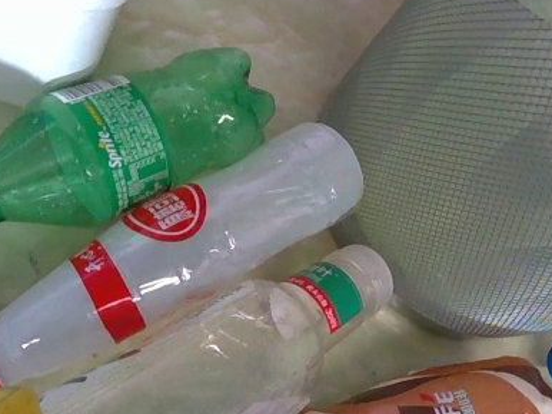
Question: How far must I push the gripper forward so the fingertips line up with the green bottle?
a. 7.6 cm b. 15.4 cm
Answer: b.

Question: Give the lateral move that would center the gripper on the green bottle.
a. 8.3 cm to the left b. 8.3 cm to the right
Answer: a.

